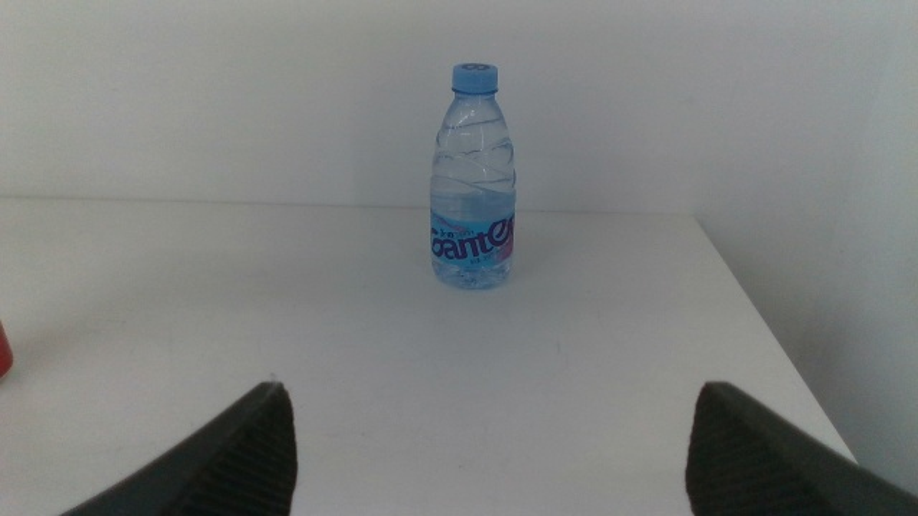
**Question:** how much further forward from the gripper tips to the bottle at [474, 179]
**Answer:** 36.7 cm.

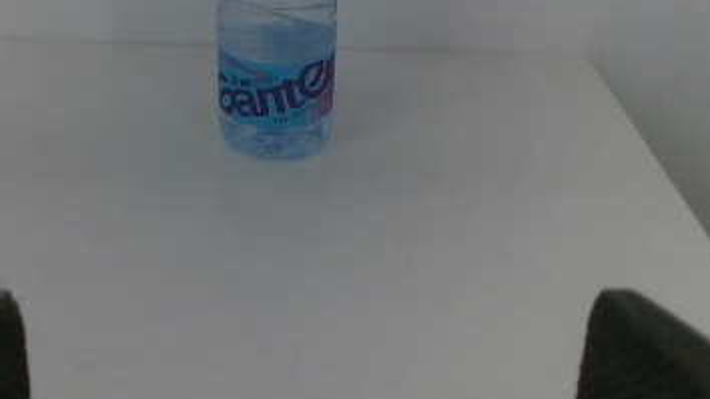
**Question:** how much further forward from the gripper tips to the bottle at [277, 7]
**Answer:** 36.7 cm.

